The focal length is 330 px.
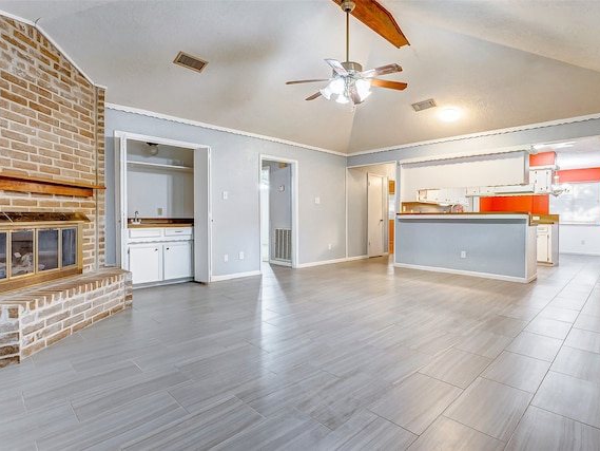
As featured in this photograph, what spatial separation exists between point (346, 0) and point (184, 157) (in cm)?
371

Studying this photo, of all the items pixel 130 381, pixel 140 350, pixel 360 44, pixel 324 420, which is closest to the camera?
pixel 324 420

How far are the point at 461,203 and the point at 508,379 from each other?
5.90 m

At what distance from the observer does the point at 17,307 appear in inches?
89.7

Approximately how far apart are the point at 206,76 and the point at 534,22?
11.2 ft

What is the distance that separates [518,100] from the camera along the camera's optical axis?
4.51 metres

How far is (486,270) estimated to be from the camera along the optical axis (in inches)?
209

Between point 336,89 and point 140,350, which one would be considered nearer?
point 140,350

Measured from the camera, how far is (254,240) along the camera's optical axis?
18.5ft

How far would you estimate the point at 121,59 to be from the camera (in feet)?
11.7

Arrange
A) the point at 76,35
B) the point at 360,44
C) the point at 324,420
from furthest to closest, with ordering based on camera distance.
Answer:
the point at 360,44
the point at 76,35
the point at 324,420

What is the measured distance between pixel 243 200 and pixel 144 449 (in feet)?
14.0

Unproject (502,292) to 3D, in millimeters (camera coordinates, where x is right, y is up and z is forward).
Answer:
(2675, -878, 4288)

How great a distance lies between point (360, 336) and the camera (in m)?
2.73

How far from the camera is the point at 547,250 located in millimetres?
6636

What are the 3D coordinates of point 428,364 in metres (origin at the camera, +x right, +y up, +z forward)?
(0.88, -0.95, 2.21)

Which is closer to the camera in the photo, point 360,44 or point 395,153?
point 360,44

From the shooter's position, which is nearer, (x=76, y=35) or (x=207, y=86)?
(x=76, y=35)

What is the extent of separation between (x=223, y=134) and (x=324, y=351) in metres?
3.94

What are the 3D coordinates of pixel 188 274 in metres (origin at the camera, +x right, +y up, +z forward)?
(-1.71, -0.74, 4.99)

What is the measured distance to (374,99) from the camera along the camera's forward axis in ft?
17.0

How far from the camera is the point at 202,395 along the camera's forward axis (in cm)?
184

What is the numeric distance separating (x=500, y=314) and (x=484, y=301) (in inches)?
20.1
